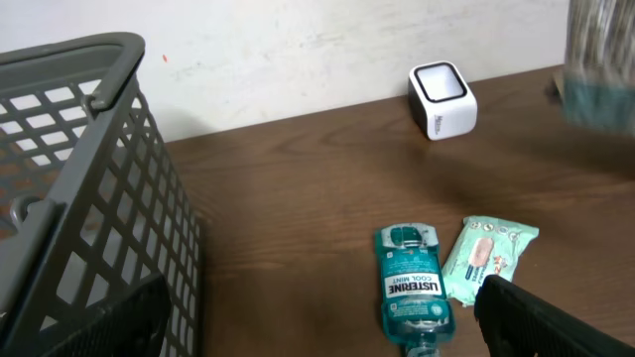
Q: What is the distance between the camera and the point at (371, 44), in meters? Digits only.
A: 0.597
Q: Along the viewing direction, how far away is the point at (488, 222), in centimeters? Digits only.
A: 39.0
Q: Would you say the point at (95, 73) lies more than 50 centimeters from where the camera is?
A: nope
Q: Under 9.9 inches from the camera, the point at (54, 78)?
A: nope
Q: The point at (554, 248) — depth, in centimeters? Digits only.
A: 38.6
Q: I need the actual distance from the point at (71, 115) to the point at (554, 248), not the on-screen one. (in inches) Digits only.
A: 23.4
